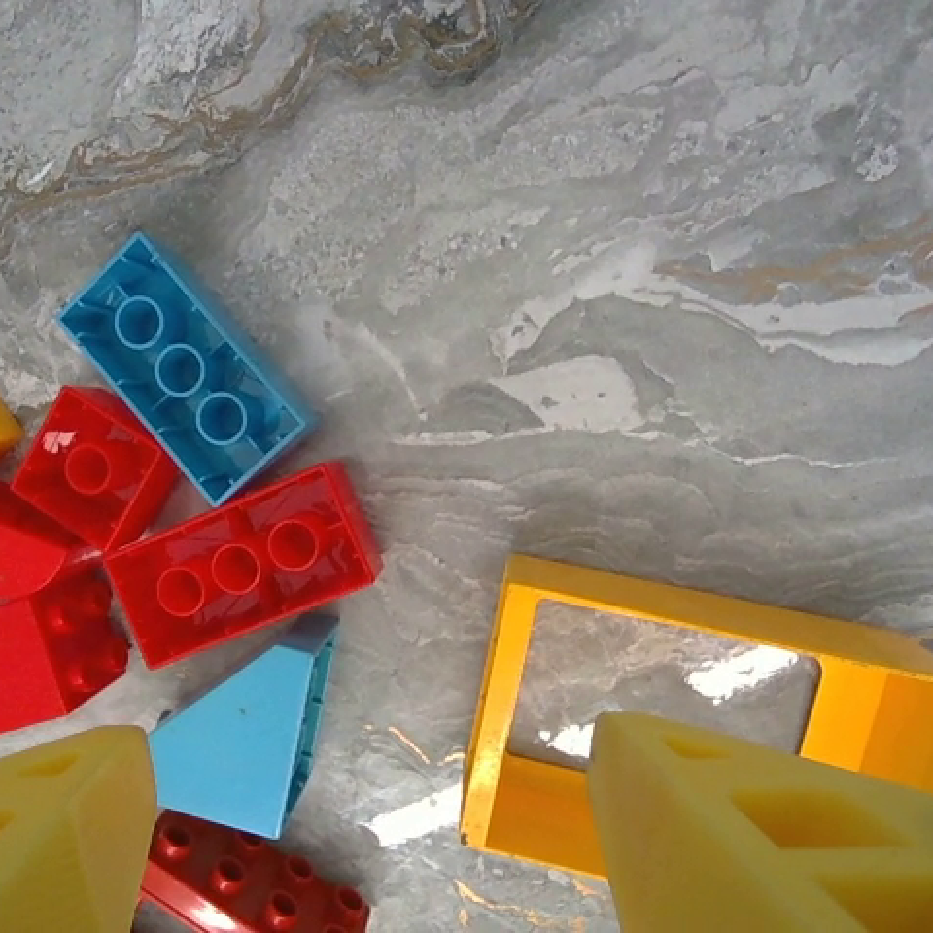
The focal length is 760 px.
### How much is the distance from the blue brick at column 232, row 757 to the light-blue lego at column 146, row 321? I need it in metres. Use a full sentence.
The Euclidean distance from the blue brick at column 232, row 757 to the light-blue lego at column 146, row 321 measures 0.111 m.

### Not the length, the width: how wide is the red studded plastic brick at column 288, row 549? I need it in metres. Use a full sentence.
The estimated width of the red studded plastic brick at column 288, row 549 is 0.031 m.

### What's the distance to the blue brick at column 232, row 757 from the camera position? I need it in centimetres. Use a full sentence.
The distance between the lens and the blue brick at column 232, row 757 is 18.2 cm.

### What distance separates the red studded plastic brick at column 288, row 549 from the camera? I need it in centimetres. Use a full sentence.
The camera sees the red studded plastic brick at column 288, row 549 at a depth of 18.7 cm.

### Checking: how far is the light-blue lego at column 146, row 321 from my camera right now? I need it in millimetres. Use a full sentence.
Relative to the camera, the light-blue lego at column 146, row 321 sits at a depth of 196 mm.

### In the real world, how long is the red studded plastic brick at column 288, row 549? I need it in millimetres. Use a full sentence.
The physical length of the red studded plastic brick at column 288, row 549 comes to roughly 66 mm.

